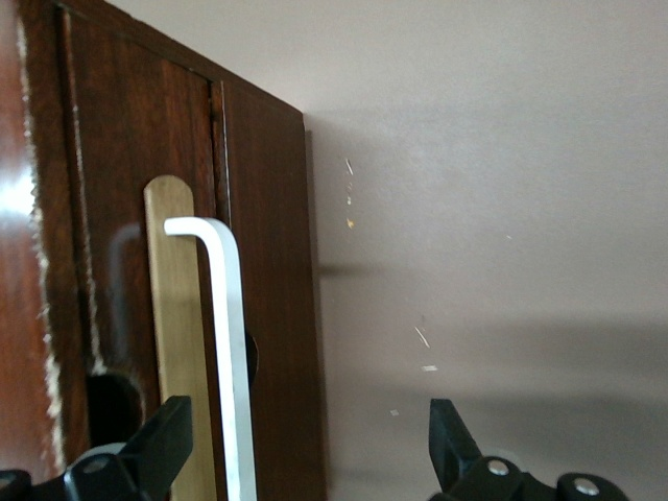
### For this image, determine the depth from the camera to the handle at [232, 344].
17.8 centimetres

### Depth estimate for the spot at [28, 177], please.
14.0 centimetres

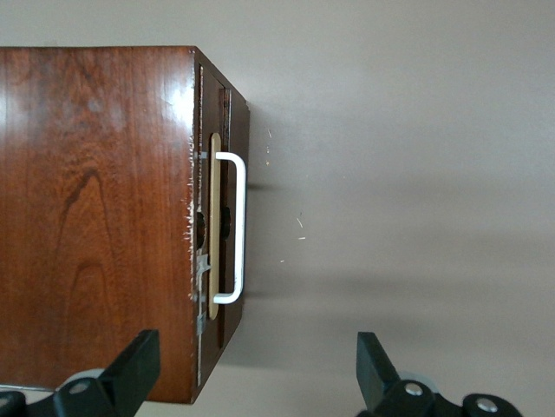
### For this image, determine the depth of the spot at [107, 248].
32.5 centimetres

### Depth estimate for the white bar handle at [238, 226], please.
35.8 centimetres

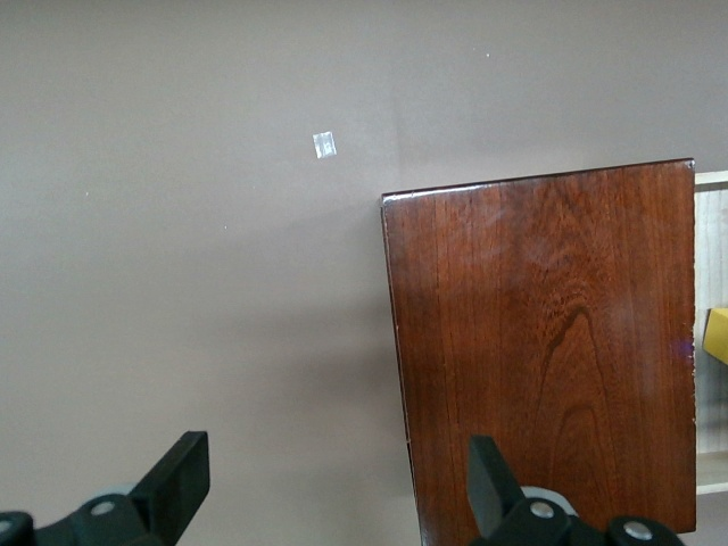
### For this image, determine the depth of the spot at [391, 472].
62.1 centimetres

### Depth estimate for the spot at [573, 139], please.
55.3 centimetres

